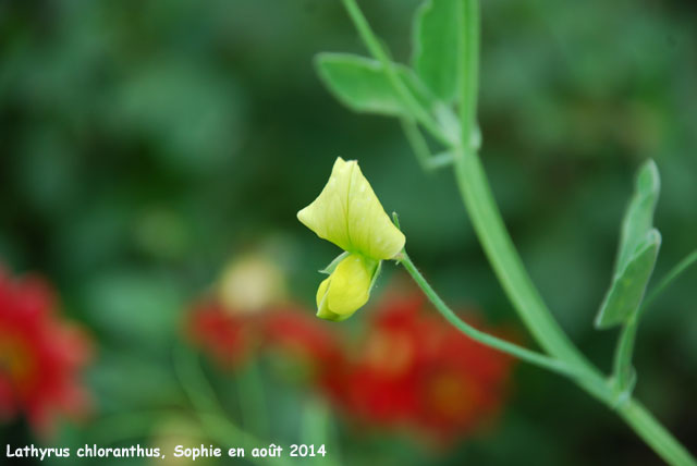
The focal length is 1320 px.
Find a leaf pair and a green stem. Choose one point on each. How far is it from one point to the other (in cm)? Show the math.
Leaf pair: at (633, 252), depth ≈ 21.7 cm
Green stem: at (480, 334), depth ≈ 20.0 cm
Offset in the image plane ≈ 3.0 cm
Depth offset = 21.7 - 20.0 = 1.7 cm
Distance = sqrt(offset in the image plane^2 + depth offset^2) = sqrt(3.0^2 + 1.7^2) = 3.4 cm
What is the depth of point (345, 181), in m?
0.19
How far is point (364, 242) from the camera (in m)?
0.20
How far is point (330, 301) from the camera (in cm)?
19.4
